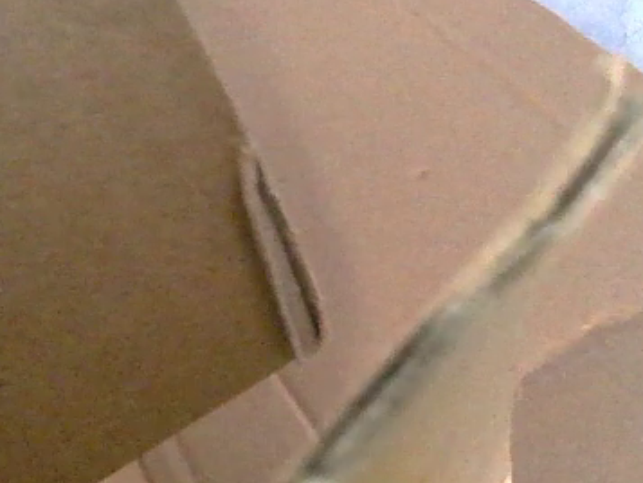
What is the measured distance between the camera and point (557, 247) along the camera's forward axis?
25.3 centimetres

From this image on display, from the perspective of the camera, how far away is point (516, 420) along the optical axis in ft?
0.696

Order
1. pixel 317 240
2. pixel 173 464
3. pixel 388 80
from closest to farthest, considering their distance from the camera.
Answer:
pixel 173 464 → pixel 317 240 → pixel 388 80

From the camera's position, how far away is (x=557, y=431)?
211 millimetres

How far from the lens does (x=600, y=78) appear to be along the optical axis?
322mm

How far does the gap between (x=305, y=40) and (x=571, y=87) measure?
114 mm

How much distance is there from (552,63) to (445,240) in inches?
4.60

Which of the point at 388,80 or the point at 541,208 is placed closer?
the point at 541,208

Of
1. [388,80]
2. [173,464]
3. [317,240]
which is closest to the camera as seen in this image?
[173,464]

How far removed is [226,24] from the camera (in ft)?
1.098

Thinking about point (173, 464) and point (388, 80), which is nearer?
point (173, 464)

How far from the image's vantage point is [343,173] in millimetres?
271

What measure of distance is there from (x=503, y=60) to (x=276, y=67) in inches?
3.84

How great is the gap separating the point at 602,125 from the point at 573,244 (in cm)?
6.2

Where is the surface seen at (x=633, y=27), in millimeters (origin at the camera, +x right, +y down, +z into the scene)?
(144, -99, 364)

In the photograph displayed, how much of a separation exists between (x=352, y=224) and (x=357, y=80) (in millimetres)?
82

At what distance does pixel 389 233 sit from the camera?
253 mm

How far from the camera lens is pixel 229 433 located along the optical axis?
20.1cm

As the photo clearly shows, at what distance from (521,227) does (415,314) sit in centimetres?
5.2

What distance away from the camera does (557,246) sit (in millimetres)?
254

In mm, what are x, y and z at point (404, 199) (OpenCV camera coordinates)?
(29, -15, 265)

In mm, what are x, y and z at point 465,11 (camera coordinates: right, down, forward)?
(65, -105, 349)

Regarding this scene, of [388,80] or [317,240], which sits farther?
[388,80]
